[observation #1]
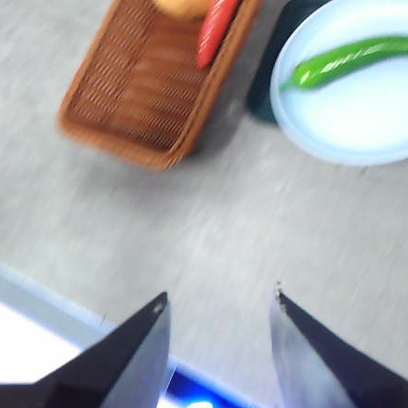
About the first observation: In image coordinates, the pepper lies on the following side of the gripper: right.
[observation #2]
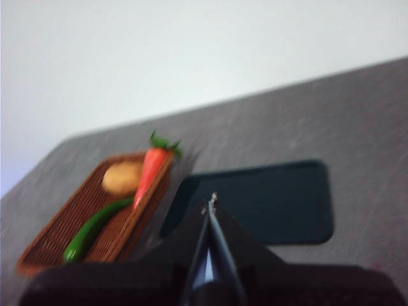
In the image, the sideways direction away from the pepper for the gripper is right.
